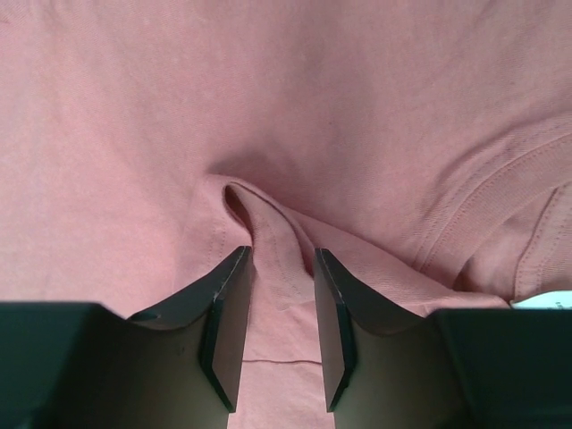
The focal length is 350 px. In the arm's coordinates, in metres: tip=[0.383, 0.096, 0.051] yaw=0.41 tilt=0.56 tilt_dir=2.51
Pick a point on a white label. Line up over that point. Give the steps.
White label: at (555, 299)
Going straight down, the gripper lands at: (300, 226)
Offset right in the picture ≈ 0.118 m
Offset up in the picture ≈ -0.020 m
Picture right, in the arm's axes = (cos(yaw), sin(yaw)) = (cos(0.41), sin(0.41)) = (0.917, 0.399)
Picture up, in the arm's axes = (-sin(yaw), cos(yaw)) = (-0.399, 0.917)
Move = offset right * picture right + offset up * picture up = 0.118 * (0.917, 0.399) + (-0.020) * (-0.399, 0.917) = (0.116, 0.029) m
New position = tip + move = (0.383, 0.096) + (0.116, 0.029) = (0.499, 0.125) m
Length of the move = sqrt(0.116^2 + 0.029^2) = 0.120 m
Lined up before moving (within 0.02 m)? 0.120 >= 0.02, so no
